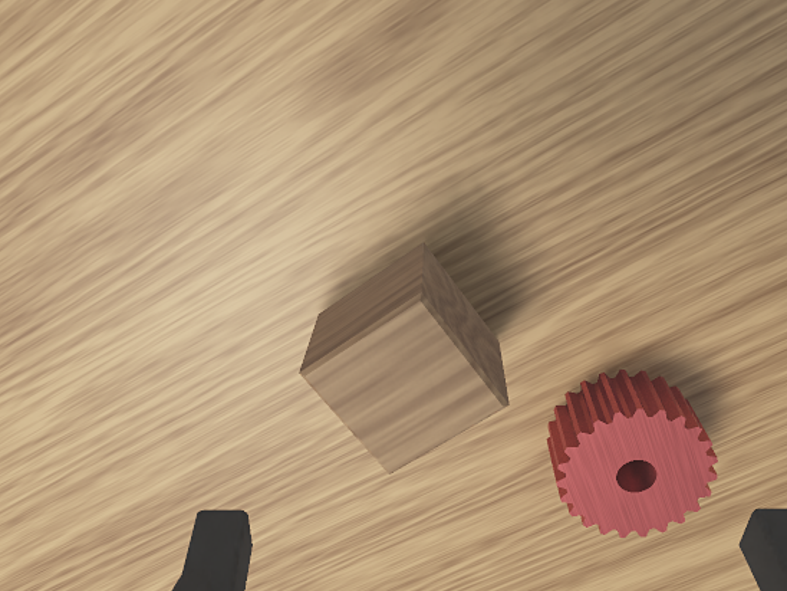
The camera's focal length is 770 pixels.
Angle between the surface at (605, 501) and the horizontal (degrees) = 0
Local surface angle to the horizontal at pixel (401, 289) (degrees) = 90
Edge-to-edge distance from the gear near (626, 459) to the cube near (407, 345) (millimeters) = 23
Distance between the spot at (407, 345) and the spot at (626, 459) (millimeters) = 64
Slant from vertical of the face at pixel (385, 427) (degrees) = 90
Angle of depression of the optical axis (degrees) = 67
